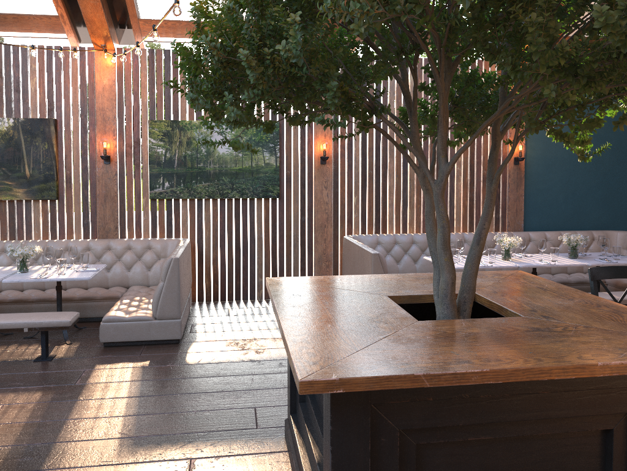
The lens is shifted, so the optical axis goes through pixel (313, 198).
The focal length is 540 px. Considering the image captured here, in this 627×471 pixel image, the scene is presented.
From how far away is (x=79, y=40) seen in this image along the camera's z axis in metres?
6.86

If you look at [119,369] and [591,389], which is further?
[119,369]

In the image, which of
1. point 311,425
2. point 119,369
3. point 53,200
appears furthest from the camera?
point 53,200

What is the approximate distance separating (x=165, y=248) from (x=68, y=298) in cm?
123

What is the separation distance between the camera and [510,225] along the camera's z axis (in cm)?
763

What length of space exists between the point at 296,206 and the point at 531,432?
523 cm

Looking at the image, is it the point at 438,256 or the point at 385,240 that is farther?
the point at 385,240

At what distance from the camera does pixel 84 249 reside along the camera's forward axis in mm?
6594

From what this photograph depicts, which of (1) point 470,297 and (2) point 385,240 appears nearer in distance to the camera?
(1) point 470,297

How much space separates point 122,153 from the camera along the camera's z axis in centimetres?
682

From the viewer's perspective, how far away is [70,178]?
6.74m

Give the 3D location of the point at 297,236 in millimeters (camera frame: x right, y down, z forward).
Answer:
(-207, 498, 7199)

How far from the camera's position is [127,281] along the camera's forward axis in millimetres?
6591

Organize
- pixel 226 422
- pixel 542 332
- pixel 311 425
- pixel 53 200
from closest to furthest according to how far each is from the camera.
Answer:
pixel 542 332 → pixel 311 425 → pixel 226 422 → pixel 53 200

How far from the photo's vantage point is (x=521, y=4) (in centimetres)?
192

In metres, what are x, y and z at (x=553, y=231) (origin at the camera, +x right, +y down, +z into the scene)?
(3.37, 0.46, 7.61)

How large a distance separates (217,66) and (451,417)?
174 cm

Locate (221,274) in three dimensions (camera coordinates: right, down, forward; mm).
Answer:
(-1195, 985, 7074)

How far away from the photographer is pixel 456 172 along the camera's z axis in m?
7.49

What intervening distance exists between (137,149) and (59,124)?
3.20ft

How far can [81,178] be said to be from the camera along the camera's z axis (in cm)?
681

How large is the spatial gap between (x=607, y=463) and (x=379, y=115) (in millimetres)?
1760

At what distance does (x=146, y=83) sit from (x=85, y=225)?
1.94 m
